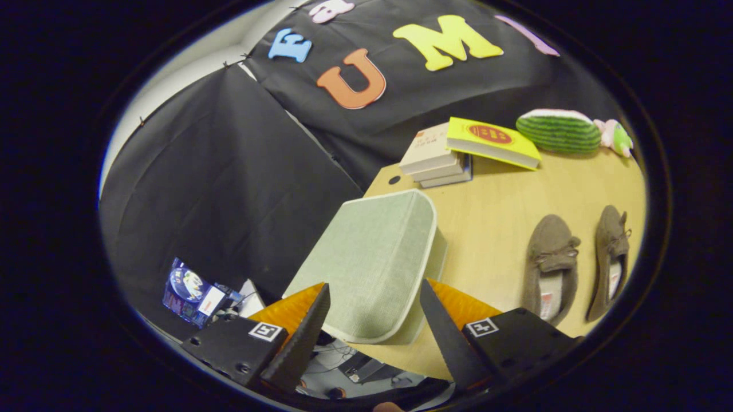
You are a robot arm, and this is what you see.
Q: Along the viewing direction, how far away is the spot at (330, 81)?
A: That's 665 millimetres.
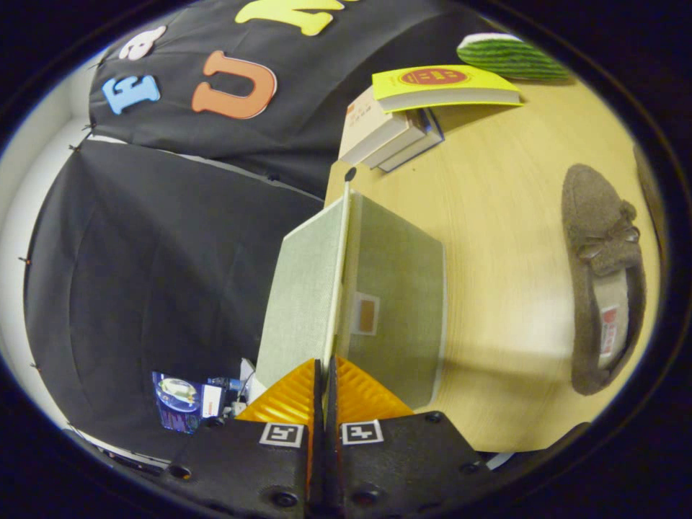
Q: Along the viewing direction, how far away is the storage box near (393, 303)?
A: That's 212 millimetres.
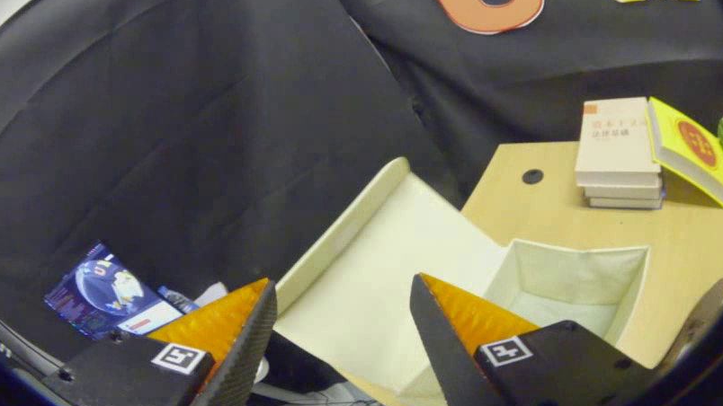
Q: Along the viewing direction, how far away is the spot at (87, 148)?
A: That's 590 millimetres.
